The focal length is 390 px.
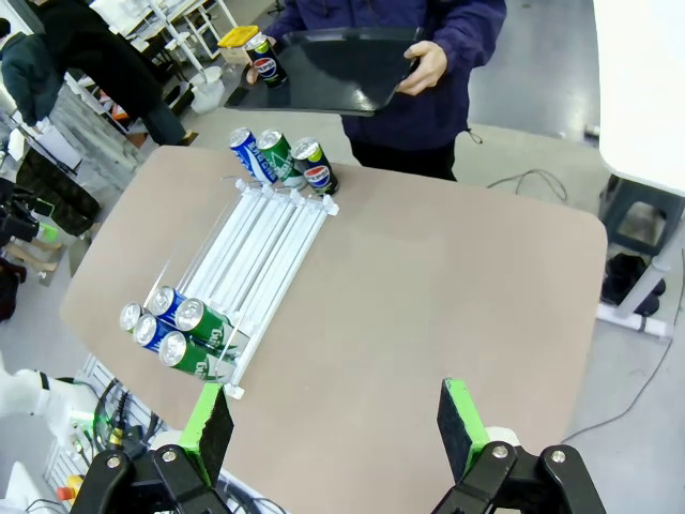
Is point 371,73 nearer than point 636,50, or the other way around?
point 371,73

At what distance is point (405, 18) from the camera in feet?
1.963

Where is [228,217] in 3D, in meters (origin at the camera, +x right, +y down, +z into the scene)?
(-0.243, -0.103, 0.800)

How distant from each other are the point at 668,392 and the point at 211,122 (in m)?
3.086

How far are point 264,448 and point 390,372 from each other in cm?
22.7

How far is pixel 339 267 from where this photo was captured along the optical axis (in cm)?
65.1

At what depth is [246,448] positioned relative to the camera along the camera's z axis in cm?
55.6

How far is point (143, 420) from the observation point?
0.811m

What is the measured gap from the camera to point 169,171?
38.43 inches

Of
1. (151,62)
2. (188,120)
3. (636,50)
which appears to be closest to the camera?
(636,50)

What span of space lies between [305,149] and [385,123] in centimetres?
30.3

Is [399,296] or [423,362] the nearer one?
[423,362]

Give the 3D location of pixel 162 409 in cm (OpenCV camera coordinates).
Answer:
(-33.6, 26.6, 63.9)

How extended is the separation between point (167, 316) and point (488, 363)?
1.559 ft

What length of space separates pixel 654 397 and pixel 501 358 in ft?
3.639

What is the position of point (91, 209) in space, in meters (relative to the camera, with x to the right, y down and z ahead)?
(-1.909, -0.433, 2.518)

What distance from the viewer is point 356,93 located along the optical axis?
0.567 meters

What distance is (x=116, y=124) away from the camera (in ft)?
9.027

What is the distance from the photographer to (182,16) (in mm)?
2658

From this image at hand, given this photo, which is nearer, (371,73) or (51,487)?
(371,73)

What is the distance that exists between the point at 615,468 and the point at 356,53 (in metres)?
1.456

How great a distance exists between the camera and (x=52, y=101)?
1621 millimetres

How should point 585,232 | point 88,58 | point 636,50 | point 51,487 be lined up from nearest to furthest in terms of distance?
point 585,232 < point 636,50 < point 51,487 < point 88,58
